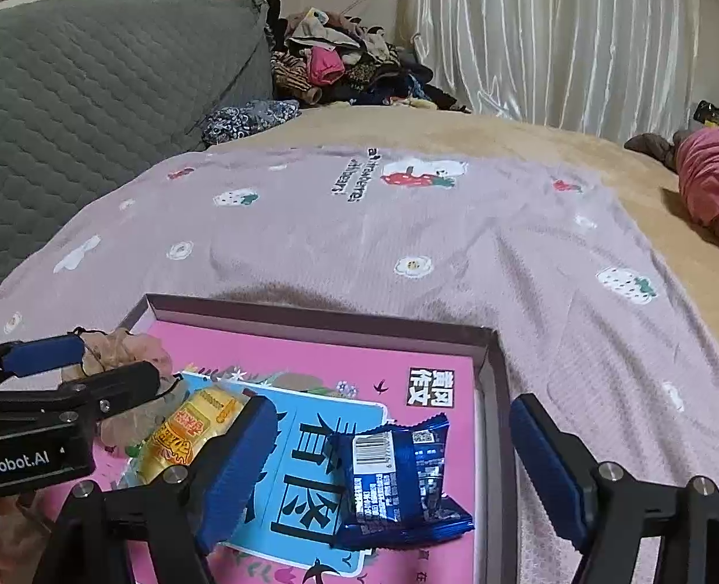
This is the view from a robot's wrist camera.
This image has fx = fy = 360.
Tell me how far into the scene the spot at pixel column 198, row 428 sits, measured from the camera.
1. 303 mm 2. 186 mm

2. 186 mm

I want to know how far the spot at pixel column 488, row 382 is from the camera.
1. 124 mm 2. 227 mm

2. 227 mm

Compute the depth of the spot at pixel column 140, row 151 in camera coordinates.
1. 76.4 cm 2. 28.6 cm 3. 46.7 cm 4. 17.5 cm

1. 76.4 cm

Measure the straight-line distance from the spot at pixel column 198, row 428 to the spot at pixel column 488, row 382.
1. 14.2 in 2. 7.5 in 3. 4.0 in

2. 7.5 in

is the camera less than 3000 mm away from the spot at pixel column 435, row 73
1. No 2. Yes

2. Yes

